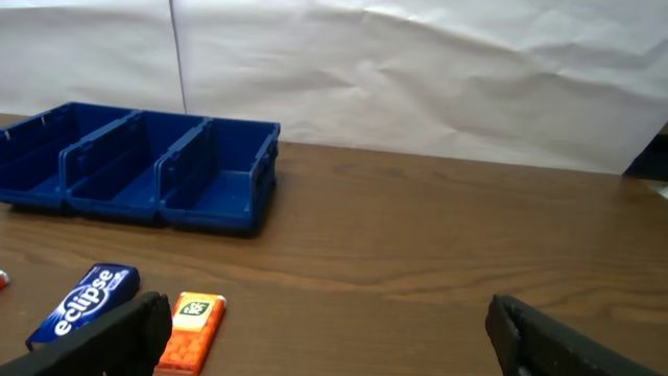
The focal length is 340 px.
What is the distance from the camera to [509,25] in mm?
494

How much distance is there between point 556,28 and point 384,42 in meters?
0.248

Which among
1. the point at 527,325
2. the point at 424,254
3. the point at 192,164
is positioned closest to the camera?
the point at 527,325

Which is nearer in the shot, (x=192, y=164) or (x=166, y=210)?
(x=166, y=210)

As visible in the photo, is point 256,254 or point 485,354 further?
point 256,254

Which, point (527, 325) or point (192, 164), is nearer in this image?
point (527, 325)

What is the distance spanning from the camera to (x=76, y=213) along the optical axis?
37.6 centimetres

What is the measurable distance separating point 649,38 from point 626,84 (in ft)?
0.212

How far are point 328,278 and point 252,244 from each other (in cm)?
9.3

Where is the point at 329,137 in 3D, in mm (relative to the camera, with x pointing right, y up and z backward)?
(-5, 95, -600)

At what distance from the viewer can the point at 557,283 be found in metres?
0.354

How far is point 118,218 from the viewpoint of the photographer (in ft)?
1.220

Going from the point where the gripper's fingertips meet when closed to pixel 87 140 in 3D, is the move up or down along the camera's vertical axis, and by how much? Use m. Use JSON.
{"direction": "up", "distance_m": 0.086}

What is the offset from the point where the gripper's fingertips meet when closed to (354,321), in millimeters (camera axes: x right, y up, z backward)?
(19, -81, -195)

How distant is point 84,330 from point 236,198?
37.0cm

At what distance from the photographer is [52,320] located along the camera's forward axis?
0.243 m

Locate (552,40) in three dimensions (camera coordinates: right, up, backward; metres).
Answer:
(0.326, 0.223, -0.500)

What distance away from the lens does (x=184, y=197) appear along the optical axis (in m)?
0.389

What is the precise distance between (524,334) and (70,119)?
0.564 meters

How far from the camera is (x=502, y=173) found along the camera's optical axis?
57.5 cm

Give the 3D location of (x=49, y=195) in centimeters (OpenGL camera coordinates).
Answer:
(-29.6, -0.5, -35.4)

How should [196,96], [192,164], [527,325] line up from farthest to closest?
[196,96]
[192,164]
[527,325]

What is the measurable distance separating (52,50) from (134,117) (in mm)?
266

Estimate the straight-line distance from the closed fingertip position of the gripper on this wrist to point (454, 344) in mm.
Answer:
230

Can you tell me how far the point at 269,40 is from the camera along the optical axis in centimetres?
52.4

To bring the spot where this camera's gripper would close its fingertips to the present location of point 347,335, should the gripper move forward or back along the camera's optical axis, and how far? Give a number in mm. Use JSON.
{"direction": "forward", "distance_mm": 181}

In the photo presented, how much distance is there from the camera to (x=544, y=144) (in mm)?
585
